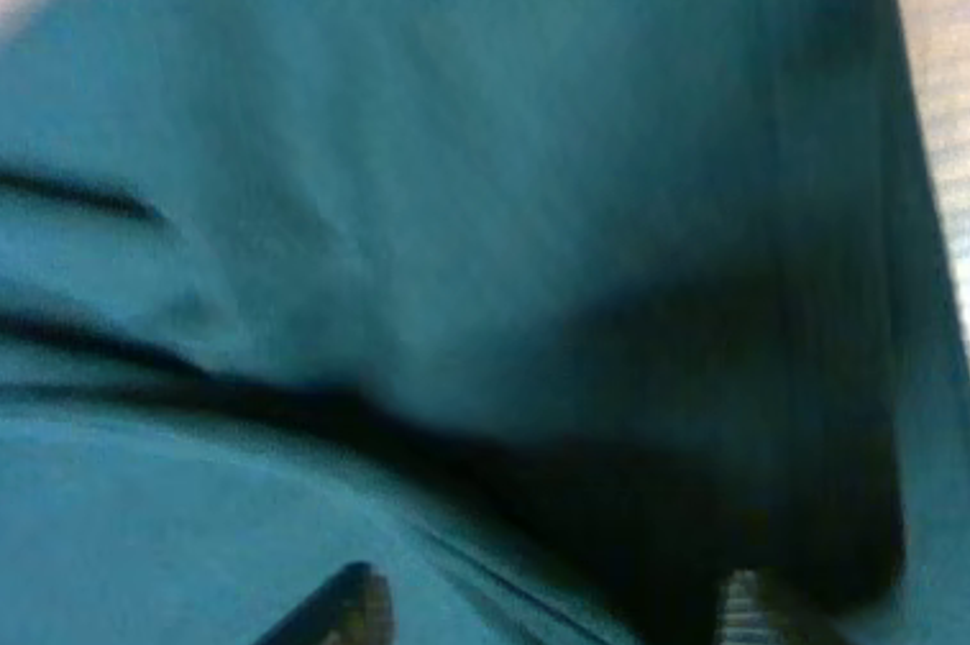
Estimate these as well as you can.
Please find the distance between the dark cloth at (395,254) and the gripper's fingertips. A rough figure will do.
The fingertips are 0.09 m from the dark cloth.

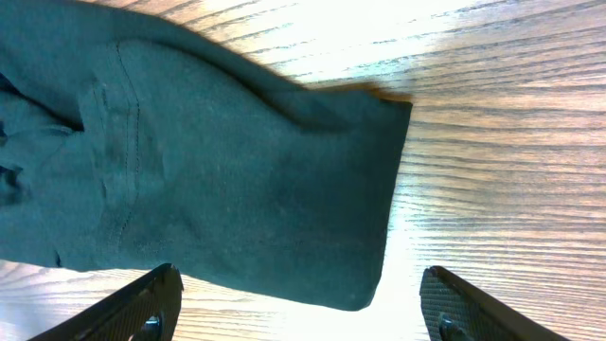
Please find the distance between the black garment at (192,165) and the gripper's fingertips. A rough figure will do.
The fingertips are 0.13 m from the black garment.

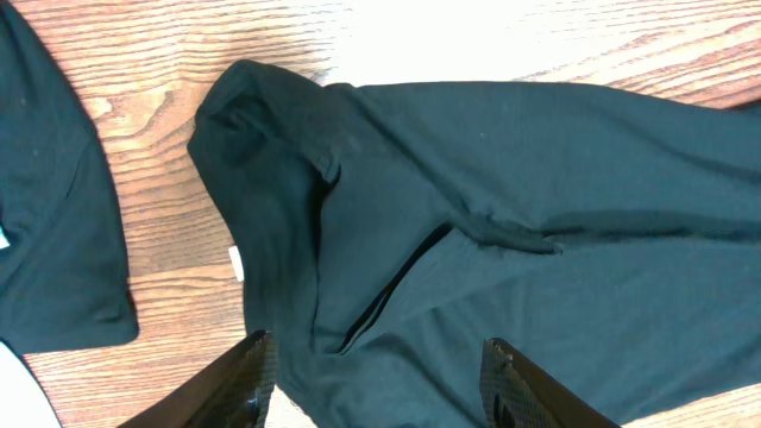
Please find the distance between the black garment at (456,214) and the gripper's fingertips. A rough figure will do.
The fingertips are 0.20 m from the black garment at (456,214).

